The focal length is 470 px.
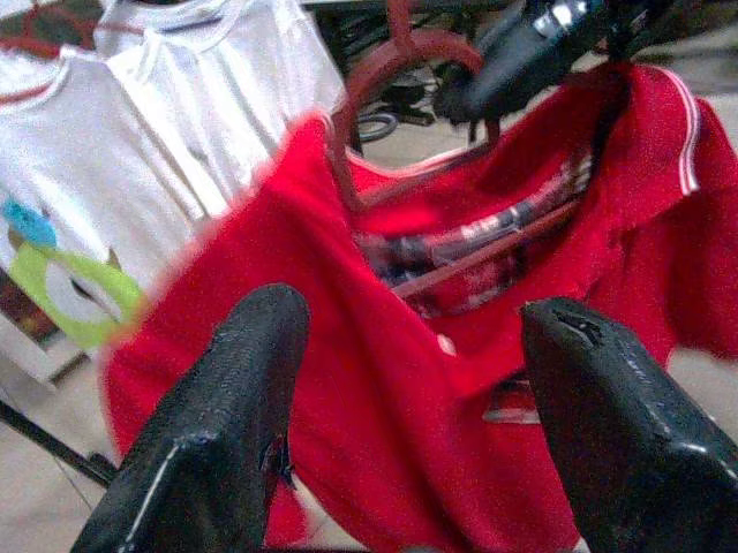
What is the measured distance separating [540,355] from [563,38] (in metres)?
0.197

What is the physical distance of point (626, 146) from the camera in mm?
251

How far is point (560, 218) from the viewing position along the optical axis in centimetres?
28.1

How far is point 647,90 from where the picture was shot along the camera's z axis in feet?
0.793

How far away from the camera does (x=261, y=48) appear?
0.847 m

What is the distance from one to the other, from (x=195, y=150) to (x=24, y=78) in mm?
233

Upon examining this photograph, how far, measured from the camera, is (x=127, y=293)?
78.7cm

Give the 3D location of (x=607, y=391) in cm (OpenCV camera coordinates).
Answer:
(3.4, 1.5, 6.7)

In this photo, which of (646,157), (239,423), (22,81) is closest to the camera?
(239,423)

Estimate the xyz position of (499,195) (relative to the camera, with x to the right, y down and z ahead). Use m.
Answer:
(0.078, -0.055, 0.289)

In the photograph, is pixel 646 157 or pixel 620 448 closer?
pixel 620 448

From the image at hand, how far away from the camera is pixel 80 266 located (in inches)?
29.33

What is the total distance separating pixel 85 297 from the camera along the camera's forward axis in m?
0.810

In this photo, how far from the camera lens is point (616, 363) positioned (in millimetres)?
70

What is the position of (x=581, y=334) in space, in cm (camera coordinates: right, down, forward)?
(3.5, 0.8, 7.9)

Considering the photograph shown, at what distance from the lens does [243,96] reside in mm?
871

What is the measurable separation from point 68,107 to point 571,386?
2.424 ft

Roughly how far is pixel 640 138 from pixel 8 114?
73.2cm

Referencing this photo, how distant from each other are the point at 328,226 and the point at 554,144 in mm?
153

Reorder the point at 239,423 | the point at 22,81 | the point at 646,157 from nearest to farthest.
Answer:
the point at 239,423, the point at 646,157, the point at 22,81

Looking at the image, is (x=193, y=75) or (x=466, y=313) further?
(x=193, y=75)
